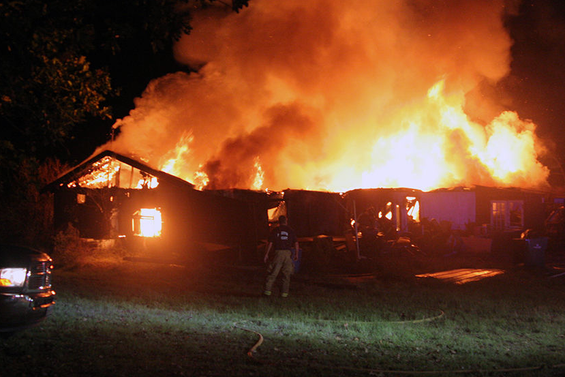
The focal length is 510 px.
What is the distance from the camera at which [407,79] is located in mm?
30397

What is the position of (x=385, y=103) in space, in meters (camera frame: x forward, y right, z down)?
(30.44, 6.20, -5.09)

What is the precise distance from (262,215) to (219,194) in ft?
6.30

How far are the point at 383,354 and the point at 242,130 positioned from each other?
24.5 m

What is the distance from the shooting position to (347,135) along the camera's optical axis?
30190 millimetres

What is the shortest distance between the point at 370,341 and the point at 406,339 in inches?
22.6

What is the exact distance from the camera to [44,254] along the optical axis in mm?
6823

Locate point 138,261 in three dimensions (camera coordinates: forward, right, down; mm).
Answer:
(18324, -5204, 2641)

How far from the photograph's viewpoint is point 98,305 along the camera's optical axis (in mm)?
9348

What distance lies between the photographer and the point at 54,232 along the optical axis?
69.3 feet

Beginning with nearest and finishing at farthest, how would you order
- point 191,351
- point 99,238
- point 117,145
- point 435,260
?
point 191,351 → point 435,260 → point 99,238 → point 117,145

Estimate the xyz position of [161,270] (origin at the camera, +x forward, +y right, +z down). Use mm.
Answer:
(15621, -3745, 2526)

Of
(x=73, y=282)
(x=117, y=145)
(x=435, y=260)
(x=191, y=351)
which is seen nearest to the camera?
(x=191, y=351)

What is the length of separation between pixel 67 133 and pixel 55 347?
3.55 metres

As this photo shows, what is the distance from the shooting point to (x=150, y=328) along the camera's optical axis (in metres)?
7.49

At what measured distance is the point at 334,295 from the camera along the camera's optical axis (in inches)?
438

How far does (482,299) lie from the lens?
10.6 metres

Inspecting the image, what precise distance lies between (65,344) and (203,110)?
970 inches

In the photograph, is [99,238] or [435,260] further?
[99,238]

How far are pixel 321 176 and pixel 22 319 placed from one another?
23.4 m

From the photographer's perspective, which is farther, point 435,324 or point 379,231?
point 379,231

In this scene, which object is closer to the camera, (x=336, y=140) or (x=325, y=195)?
(x=325, y=195)

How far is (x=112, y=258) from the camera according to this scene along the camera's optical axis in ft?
61.3
